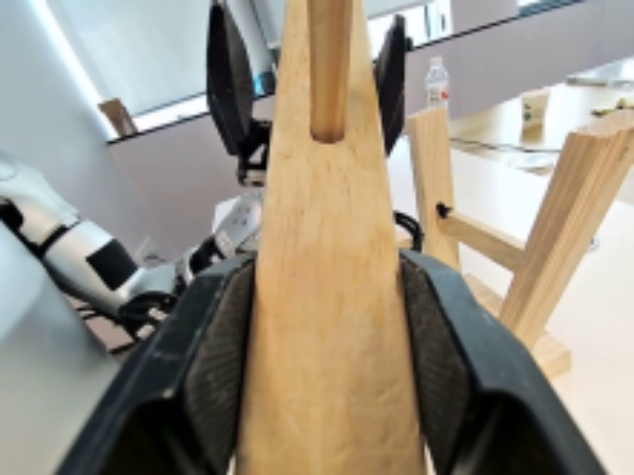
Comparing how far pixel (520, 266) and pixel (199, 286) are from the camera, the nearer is pixel (199, 286).
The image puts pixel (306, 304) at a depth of 8.4cm.
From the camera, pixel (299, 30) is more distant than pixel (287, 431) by 7.2cm.
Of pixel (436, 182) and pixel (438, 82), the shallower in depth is pixel (436, 182).
